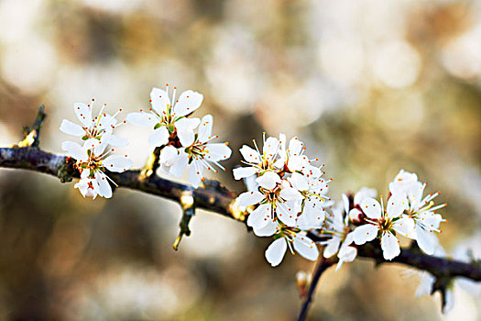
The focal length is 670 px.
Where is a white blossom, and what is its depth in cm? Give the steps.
Pixel: (420, 209)
Opposite edges: (403, 170), (433, 252)
Apparent size = √((433 - 403)² + (252 - 170)²) = 87 px
Actual size ≈ 1.7 cm
Distance from the camera = focal length × actual size / apparent size = 670 × 1.7 / 87 = 13.1 cm
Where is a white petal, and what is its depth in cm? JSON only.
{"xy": [142, 119], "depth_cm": 12.3}
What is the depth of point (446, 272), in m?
0.150
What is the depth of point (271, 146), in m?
0.127
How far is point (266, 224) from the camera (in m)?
0.123
